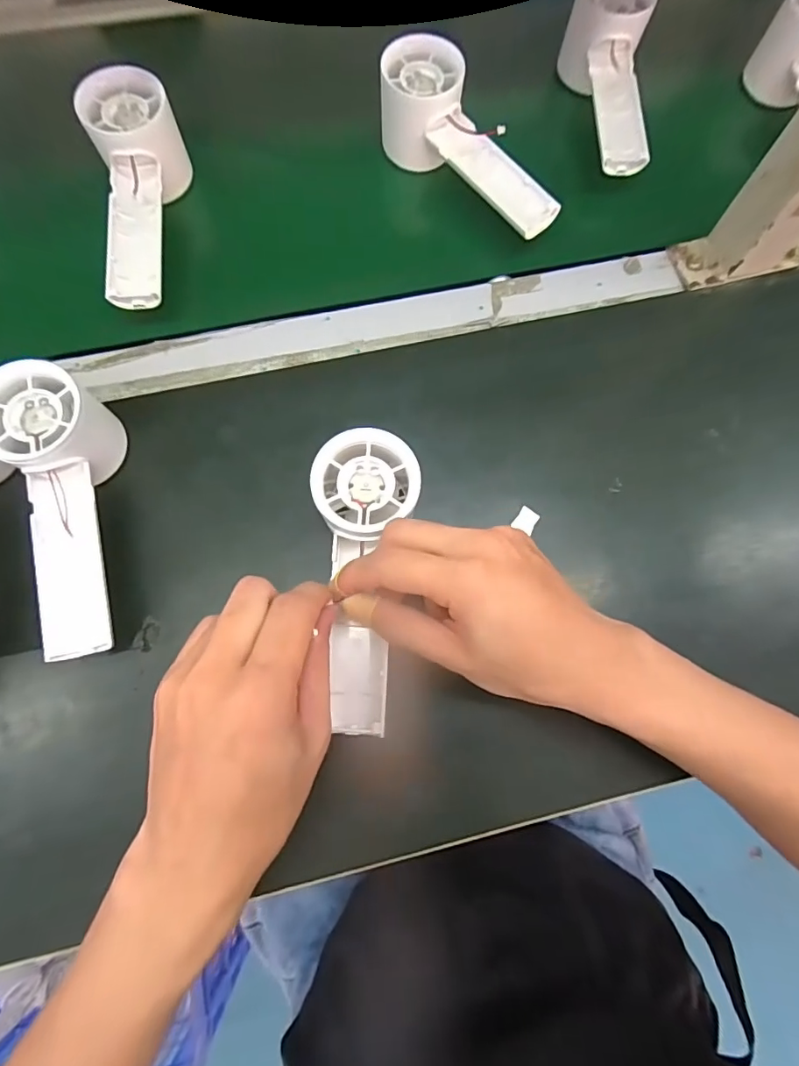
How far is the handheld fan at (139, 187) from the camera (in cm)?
33.6
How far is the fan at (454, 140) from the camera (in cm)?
35.3
